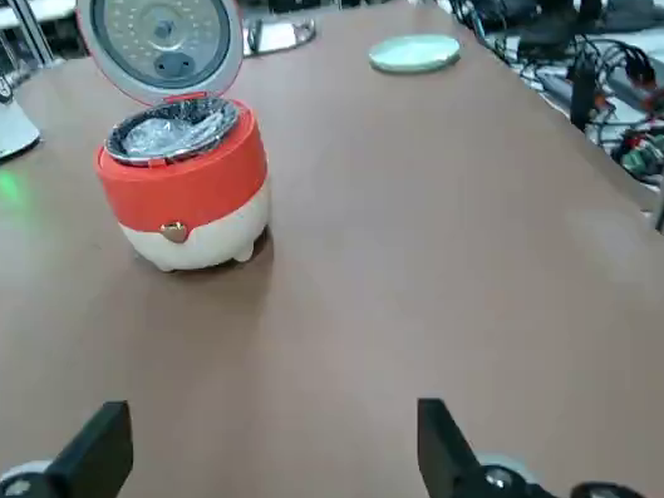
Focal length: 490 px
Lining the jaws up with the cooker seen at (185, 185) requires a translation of 107 mm to the left and 63 mm up.
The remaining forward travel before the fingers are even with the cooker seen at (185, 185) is 314 mm.
